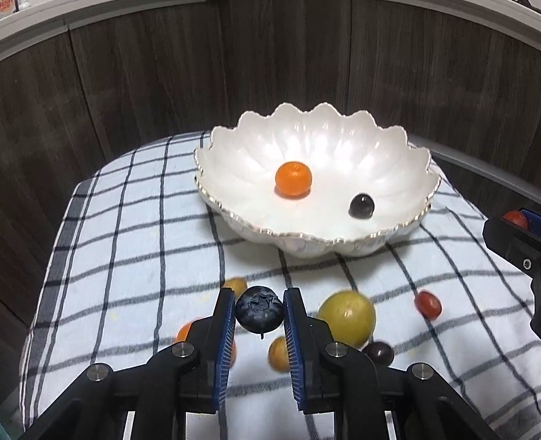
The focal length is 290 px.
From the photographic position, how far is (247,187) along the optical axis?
36.7 cm

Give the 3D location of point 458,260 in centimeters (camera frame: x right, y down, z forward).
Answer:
(21.1, 4.5, 26.7)

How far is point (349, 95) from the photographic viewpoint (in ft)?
2.08

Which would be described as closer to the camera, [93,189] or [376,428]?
[376,428]

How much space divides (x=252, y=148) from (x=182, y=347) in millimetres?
356

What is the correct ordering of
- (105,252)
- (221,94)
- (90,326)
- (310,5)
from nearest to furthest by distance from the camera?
1. (90,326)
2. (105,252)
3. (310,5)
4. (221,94)

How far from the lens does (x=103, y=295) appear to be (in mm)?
247

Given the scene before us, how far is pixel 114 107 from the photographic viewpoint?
0.53 metres

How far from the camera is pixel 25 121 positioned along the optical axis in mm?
355

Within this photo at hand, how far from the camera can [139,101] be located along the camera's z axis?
0.58m

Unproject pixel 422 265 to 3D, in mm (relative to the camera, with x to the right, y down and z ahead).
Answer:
(162, 47, 269)

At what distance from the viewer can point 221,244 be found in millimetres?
303

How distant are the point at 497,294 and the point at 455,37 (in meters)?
0.51

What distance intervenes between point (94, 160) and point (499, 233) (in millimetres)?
674

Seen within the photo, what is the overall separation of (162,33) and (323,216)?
0.59 meters

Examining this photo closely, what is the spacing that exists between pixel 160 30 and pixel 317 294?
0.67m

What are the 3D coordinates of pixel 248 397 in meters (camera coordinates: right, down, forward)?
(-0.015, 0.132, 0.183)

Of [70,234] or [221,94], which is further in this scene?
[221,94]

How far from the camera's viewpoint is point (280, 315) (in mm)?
115

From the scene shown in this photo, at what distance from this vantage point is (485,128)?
0.48 metres

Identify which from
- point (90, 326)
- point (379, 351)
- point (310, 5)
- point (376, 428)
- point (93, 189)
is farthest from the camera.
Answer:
point (310, 5)

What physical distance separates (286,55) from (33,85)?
1.949ft

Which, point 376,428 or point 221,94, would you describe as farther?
point 221,94
